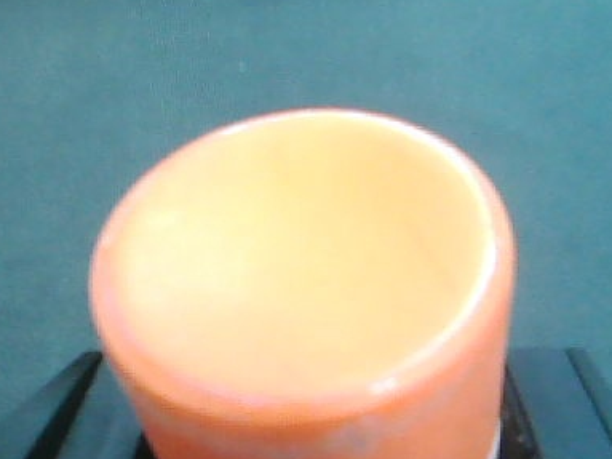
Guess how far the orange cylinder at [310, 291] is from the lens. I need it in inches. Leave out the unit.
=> 3.2
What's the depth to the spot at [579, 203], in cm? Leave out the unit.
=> 53.5
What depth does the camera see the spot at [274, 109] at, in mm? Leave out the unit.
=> 606
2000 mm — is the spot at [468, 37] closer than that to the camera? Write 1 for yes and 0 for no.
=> 1
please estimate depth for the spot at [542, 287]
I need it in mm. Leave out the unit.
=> 487
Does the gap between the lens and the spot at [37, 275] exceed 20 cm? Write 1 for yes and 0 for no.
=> 1
